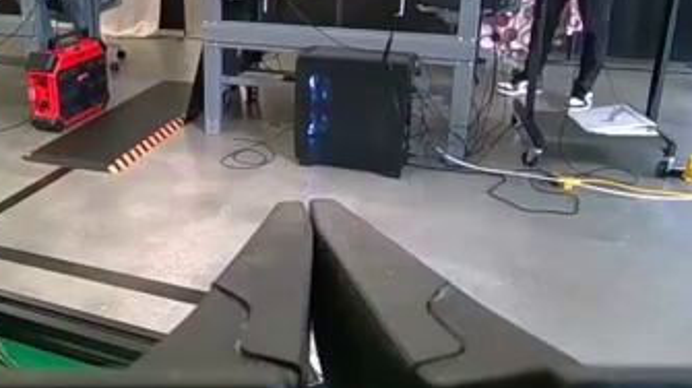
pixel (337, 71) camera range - 264.9 centimetres.
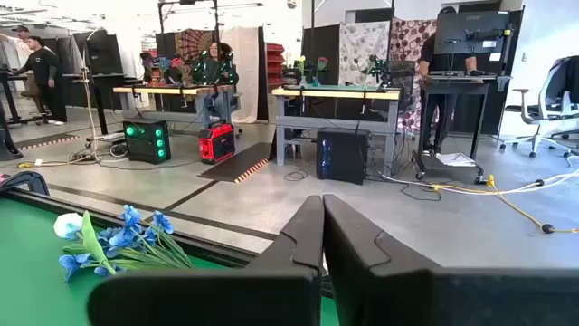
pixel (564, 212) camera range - 218.8 centimetres.
